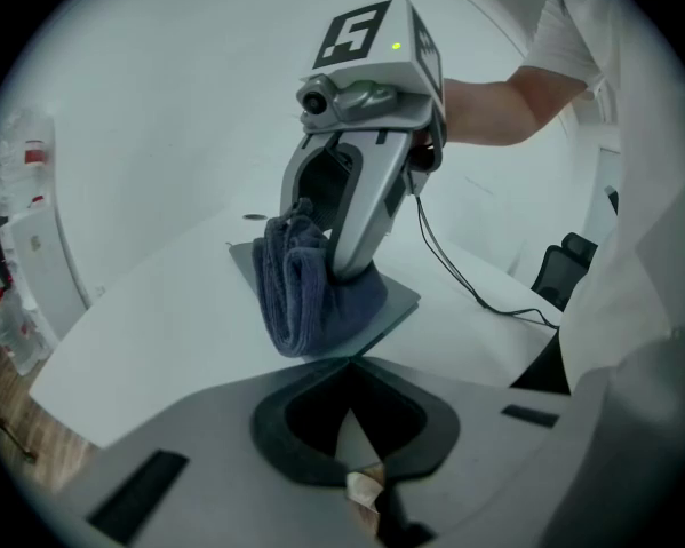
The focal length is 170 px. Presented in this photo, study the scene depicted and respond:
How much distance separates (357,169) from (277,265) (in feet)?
0.240

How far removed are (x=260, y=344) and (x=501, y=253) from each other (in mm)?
1379

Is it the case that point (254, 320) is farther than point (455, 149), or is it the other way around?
point (455, 149)

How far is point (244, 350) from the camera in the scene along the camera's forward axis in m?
0.104

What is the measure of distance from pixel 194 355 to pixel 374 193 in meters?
0.153

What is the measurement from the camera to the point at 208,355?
9.4 centimetres

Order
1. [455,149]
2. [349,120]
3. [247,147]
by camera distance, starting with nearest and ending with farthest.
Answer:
[349,120] < [247,147] < [455,149]

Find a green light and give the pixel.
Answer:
(396,47)

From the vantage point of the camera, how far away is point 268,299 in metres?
0.094

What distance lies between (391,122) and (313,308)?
0.115 m

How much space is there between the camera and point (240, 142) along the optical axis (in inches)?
15.93

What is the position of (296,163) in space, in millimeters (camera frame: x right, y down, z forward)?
(-38, -91, 125)

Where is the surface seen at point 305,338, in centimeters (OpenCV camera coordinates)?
(-1.9, 3.3, 8.4)

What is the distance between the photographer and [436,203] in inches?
26.02

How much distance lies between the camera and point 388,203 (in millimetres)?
94

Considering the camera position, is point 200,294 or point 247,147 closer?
point 200,294

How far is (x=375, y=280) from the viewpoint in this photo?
0.123 metres

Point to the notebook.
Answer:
(399,303)

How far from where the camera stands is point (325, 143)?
0.358 feet
